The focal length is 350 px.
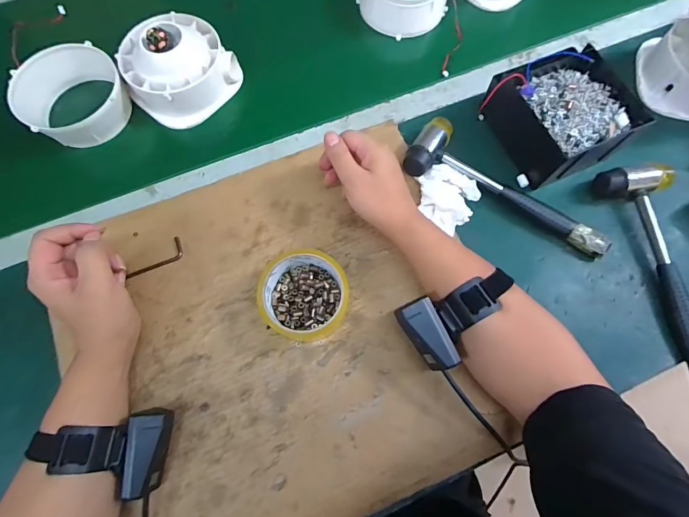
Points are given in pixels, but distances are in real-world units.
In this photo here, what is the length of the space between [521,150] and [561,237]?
4.99 inches

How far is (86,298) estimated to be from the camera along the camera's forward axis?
0.305 m

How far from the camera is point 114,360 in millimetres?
331

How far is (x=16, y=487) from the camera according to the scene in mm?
289

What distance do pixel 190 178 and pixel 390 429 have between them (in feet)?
1.237

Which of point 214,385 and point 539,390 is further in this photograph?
point 214,385

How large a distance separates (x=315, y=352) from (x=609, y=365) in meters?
0.309

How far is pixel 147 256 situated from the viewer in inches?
15.79

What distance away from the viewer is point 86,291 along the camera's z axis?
30.4 centimetres

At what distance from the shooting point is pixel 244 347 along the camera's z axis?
38.1 centimetres

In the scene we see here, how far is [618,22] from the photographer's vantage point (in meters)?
0.535

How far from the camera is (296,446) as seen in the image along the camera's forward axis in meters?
0.347

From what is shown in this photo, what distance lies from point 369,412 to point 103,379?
0.830ft

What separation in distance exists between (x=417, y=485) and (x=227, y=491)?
181 mm

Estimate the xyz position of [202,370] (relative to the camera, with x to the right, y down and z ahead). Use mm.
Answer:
(-149, 118, 373)

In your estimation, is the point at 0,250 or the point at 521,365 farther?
the point at 0,250

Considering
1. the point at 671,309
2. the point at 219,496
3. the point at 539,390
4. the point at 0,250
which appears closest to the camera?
the point at 539,390

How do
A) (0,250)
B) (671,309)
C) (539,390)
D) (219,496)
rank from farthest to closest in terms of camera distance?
1. (0,250)
2. (671,309)
3. (219,496)
4. (539,390)

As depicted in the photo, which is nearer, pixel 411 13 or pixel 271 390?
pixel 271 390

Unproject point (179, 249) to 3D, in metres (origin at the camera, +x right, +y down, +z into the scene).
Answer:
(-0.191, -0.010, 0.411)

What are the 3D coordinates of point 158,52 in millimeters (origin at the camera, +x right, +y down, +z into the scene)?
(-226, -251, 432)

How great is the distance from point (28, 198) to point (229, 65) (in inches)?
30.35

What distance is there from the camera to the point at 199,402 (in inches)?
14.27
